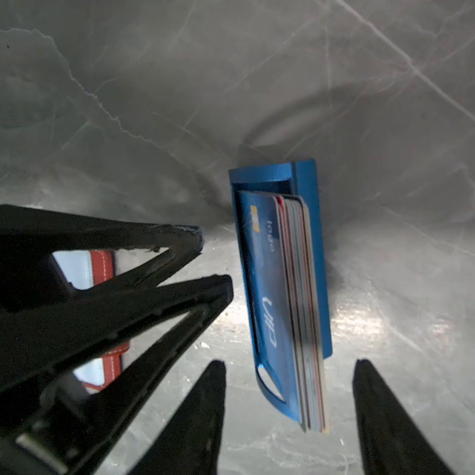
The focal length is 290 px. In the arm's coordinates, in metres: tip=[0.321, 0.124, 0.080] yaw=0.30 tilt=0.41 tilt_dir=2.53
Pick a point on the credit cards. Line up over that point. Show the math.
Credit cards: pixel (297, 295)
Spot straight below the gripper: (294, 345)
Gap right in the image ≈ 0.001 m
Gap up in the image ≈ 0.020 m
Image right, in the arm's axes = (cos(yaw), sin(yaw)) = (cos(0.30), sin(0.30)) = (0.955, 0.296)
Image up, in the arm's axes = (-sin(yaw), cos(yaw)) = (-0.296, 0.955)
Move = gap right × image right + gap up × image up = 0.001 × (0.955, 0.296) + 0.020 × (-0.296, 0.955) = (-0.005, 0.019) m
New position = tip + move = (0.321, 0.124) + (-0.005, 0.019) = (0.316, 0.143) m
Length of the move = √((-0.005)² + 0.019²) = 0.01965 m
Lined up before the move (within 0.02 m)? 0.01965 < 0.02, so yes
